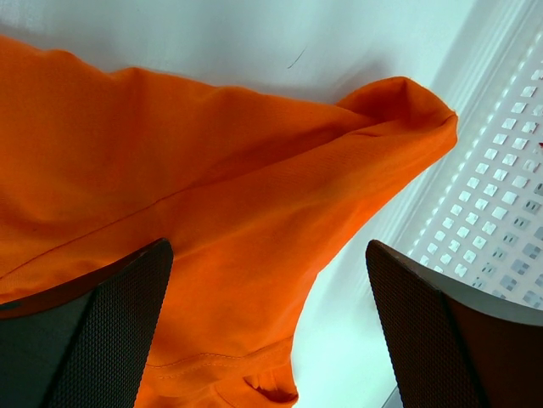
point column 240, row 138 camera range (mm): 147
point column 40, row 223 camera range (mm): 129
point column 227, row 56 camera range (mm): 138
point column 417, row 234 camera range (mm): 245
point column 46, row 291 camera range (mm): 86
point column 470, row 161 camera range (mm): 225
